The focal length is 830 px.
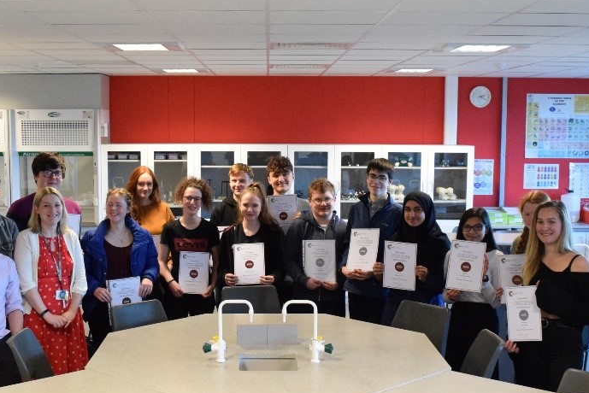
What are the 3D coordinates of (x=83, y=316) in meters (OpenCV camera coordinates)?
(-1.40, 0.79, 5.39)

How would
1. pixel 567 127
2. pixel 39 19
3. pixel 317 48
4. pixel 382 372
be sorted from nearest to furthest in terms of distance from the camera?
pixel 382 372 < pixel 39 19 < pixel 317 48 < pixel 567 127

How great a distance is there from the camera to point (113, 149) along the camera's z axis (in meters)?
9.56

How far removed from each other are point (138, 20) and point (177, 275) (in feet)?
5.90

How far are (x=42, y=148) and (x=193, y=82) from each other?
1.97 meters

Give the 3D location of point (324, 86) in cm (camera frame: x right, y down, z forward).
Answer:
(35, -132, 1015)

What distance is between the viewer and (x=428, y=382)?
3.77 m

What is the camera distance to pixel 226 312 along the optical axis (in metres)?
5.43

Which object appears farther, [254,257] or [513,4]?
[254,257]

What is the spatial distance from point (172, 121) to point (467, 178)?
3.59m

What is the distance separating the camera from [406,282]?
5391 millimetres

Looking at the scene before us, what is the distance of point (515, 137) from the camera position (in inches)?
409

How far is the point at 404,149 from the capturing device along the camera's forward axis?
9.83 meters

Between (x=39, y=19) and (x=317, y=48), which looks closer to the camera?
(x=39, y=19)

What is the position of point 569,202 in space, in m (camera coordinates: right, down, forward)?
(3.39, 0.08, 10.42)

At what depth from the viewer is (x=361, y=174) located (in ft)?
32.3

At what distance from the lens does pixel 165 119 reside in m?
10.1

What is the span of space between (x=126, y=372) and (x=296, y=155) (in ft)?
20.0

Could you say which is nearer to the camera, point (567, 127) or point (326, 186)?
point (326, 186)

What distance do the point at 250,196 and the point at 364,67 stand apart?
3485 mm

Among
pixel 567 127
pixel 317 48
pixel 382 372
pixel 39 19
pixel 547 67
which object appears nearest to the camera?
pixel 382 372

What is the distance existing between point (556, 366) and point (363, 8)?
221cm

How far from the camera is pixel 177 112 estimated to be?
33.3 feet
